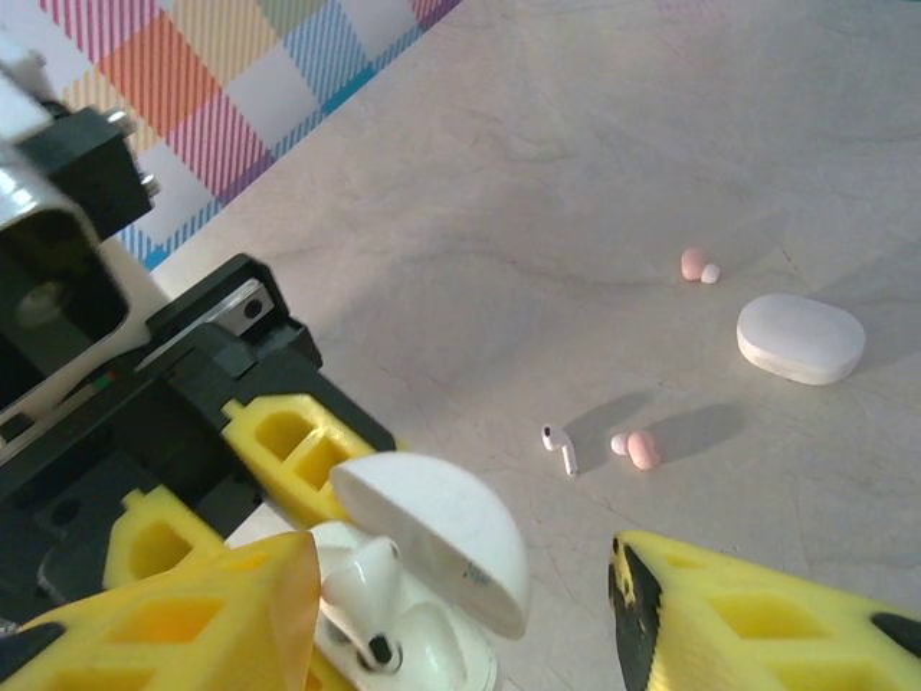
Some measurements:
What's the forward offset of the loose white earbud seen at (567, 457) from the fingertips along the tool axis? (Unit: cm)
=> 19.8
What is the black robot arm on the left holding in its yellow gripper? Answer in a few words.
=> an open white earbud case
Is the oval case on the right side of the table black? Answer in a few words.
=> No, it's white.
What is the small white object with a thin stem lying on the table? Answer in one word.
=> earbud
